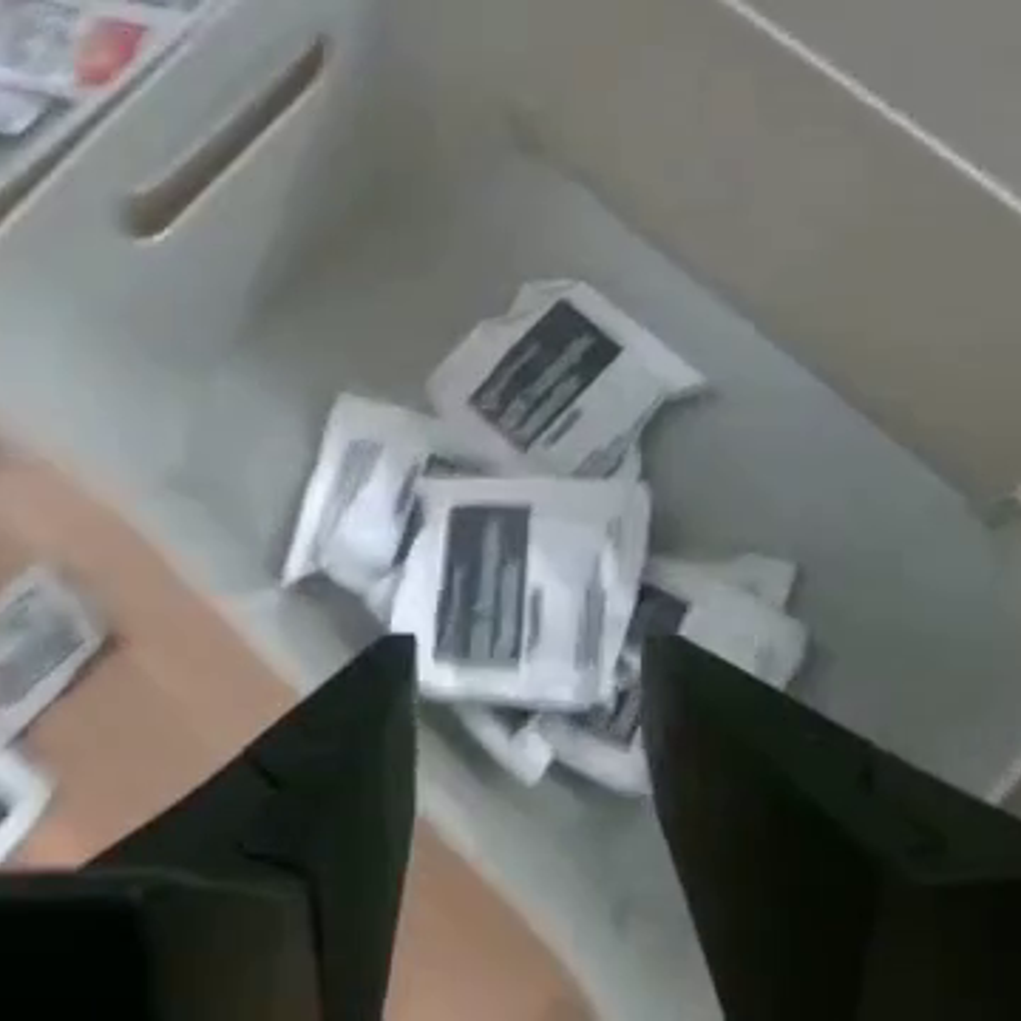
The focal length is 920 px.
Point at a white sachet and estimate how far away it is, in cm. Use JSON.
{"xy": [554, 384], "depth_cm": 22.0}
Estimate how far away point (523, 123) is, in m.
0.226
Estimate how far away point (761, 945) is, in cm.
7.5
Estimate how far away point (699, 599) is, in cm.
20.1
